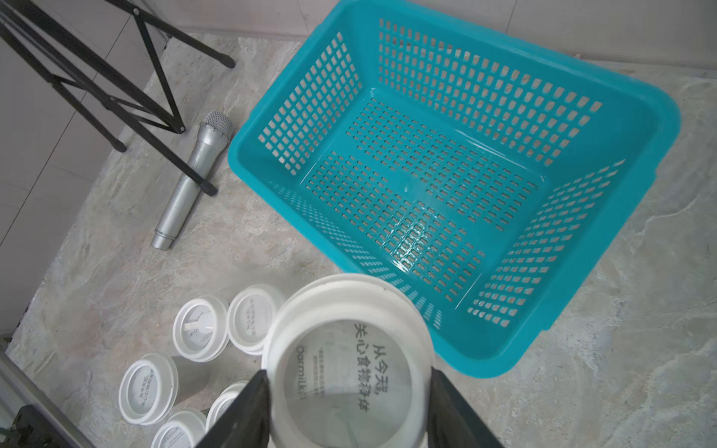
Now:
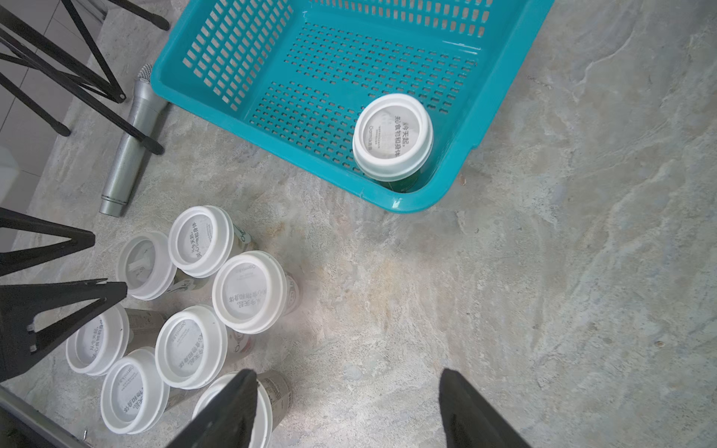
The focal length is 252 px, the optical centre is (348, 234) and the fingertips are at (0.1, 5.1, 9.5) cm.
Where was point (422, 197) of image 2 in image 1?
[488, 367]
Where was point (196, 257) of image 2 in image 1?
[251, 336]
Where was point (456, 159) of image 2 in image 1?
[530, 333]
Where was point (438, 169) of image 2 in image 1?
[509, 342]
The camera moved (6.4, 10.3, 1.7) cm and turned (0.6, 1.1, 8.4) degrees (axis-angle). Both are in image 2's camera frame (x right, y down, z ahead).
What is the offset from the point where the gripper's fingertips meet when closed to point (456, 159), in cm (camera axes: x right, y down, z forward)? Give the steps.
Same point in image 1: (530, 333)
Lens distortion: small
Without the rotation = (530, 333) rotated by (-0.6, -1.1, -8.4) degrees = (536, 308)
Shift in y = 308 - 159 = 149 px
Pixels from centre = 308 - 234 = 74 px
Depth = (focal length * move down - pixels from centre * move ahead) / shift = (252 * 10.3 - 74 * 1.7) / 149 = (2595.6 - 125.8) / 149 = 2469.8 / 149 = 16.6 cm
Right of the camera ≈ 7.2 cm
Down from the camera ≈ -4.7 cm
Offset = (right, down, depth) - fingertips = (7.2, -4.7, 16.6) - (0.1, 5.1, 9.5) = (7.1, -9.8, 7.1) cm
Would closing now pinch that exact spot? no
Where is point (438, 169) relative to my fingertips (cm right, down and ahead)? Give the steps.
Same point in image 1: (509, 342)
Lens distortion: small, but non-square pixels can throw off triangulation
Depth ≈ 17.6 cm
Right of the camera ≈ 6.3 cm
Down from the camera ≈ -4.3 cm
Offset = (right, down, depth) - fingertips = (6.3, -4.3, 17.6) - (0.1, 5.1, 9.5) = (6.2, -9.4, 8.1) cm
Would closing now pinch that exact spot? no
